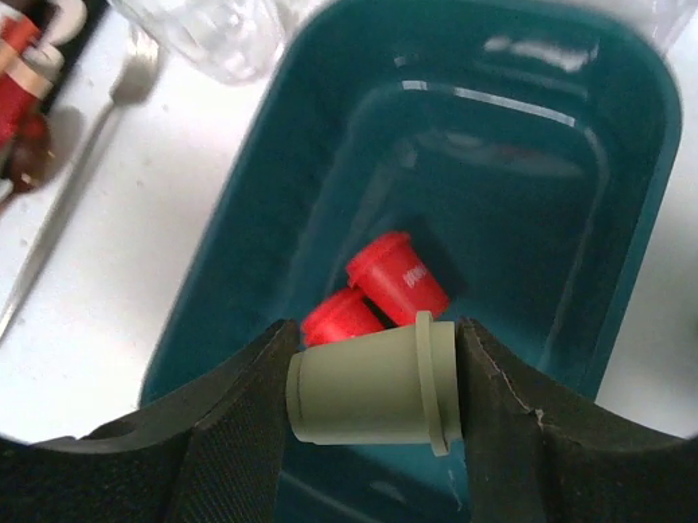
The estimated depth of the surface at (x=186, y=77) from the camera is 33 cm.
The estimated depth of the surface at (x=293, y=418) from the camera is 13 cm.
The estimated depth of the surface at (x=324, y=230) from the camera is 28 cm.
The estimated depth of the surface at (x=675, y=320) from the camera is 22 cm.
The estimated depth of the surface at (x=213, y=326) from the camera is 24 cm.
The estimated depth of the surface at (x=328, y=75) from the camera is 26 cm.
